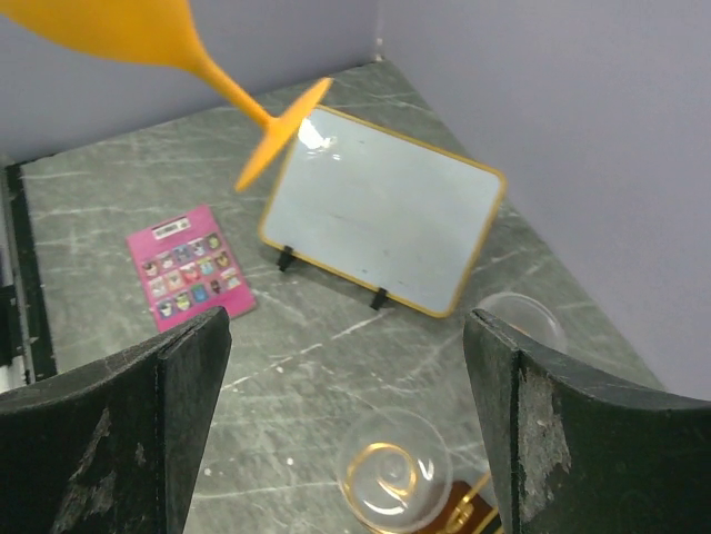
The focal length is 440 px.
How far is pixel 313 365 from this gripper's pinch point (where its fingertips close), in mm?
443

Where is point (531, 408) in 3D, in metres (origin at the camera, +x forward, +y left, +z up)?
(0.090, -0.035, -0.030)

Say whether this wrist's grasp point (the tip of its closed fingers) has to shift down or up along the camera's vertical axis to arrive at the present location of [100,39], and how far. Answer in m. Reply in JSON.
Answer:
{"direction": "up", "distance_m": 0.112}

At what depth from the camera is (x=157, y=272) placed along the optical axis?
62.4cm

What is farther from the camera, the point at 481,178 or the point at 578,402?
the point at 481,178

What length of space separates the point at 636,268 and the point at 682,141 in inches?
6.79

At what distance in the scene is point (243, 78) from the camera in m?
0.83

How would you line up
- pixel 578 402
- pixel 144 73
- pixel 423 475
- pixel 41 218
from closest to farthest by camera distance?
1. pixel 578 402
2. pixel 423 475
3. pixel 41 218
4. pixel 144 73

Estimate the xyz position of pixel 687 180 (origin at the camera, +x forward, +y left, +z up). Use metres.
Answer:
(0.455, -0.340, 0.087)

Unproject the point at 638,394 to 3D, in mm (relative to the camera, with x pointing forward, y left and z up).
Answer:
(74, -47, -22)

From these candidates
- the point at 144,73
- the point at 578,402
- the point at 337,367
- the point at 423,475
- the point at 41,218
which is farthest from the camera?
the point at 144,73

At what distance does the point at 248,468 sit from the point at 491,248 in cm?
45.9

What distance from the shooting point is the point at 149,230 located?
26.02 inches

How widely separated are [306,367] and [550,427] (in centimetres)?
51.3

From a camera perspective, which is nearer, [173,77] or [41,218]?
[41,218]

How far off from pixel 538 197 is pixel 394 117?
1.020 ft

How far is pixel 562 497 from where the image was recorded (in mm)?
77

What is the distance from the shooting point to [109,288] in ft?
2.01

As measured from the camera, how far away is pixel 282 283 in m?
0.63

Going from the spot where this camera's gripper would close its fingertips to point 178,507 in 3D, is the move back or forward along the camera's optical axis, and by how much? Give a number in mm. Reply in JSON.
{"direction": "back", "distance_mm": 41}

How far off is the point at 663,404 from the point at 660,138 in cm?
50.9

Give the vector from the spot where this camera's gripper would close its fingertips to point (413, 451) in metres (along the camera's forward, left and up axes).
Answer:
(0.120, -0.034, -0.099)

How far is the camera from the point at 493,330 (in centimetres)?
11.7

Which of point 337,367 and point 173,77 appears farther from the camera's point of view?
point 173,77

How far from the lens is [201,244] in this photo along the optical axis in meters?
0.65

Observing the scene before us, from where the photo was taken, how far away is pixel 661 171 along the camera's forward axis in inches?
18.75

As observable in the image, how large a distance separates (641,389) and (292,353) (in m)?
0.53
